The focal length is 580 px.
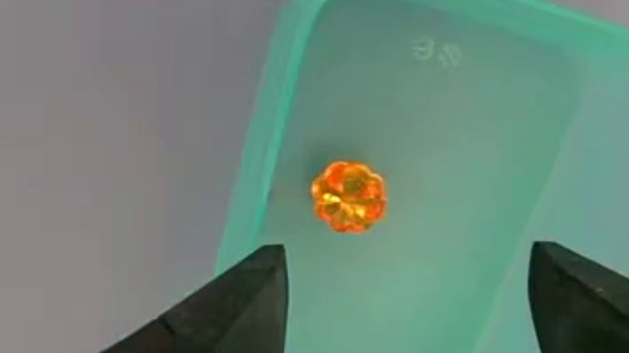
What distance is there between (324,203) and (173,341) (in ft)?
0.36

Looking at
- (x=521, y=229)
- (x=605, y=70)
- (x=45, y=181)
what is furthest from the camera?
(x=521, y=229)

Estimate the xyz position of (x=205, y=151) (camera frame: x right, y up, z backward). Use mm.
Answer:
(-32, 7, -175)

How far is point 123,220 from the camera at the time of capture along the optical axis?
7.01 inches

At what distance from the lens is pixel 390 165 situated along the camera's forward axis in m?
0.19

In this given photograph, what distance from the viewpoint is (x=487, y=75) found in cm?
18.4

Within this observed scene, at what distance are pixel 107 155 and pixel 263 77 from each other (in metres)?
0.05

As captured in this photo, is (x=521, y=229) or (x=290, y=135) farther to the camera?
(x=521, y=229)

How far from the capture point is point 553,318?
93mm

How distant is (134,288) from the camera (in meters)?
0.19

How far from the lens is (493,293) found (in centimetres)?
21.9

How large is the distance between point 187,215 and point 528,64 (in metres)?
0.12

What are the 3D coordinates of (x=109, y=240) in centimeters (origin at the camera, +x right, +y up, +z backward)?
(-6.2, -2.0, -17.9)

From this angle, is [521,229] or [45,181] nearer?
[45,181]

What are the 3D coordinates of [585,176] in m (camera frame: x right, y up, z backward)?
(0.098, 0.000, -0.201)

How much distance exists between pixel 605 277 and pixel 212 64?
0.12 metres

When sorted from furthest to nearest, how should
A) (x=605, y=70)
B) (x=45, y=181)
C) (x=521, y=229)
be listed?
(x=521, y=229) → (x=605, y=70) → (x=45, y=181)

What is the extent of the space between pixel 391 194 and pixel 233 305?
0.12 meters

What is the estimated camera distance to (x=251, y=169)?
17.9 centimetres

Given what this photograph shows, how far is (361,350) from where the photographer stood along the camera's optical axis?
0.22 meters

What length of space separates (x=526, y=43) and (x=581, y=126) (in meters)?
0.04

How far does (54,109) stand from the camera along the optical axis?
0.16 meters
